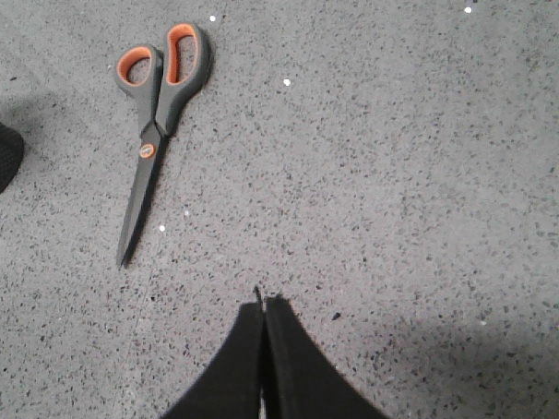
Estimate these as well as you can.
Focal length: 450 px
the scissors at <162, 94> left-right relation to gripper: left
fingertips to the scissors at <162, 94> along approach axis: 9 inches
